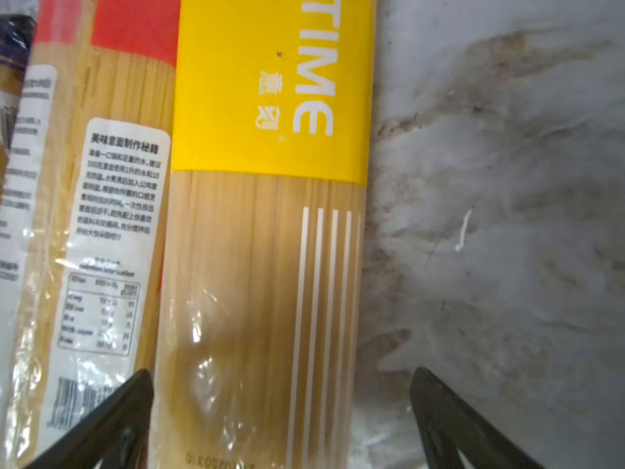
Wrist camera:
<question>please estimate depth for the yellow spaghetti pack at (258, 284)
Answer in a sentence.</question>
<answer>The camera is 9.7 centimeters from the yellow spaghetti pack at (258, 284).</answer>
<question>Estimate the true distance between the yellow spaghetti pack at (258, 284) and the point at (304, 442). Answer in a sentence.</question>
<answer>The distance is about 5.6 centimeters.</answer>
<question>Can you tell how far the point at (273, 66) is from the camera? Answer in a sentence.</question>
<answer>I'd say 9.8 centimeters.</answer>
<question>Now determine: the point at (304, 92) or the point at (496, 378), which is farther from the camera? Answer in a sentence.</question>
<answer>That's the point at (496, 378).</answer>
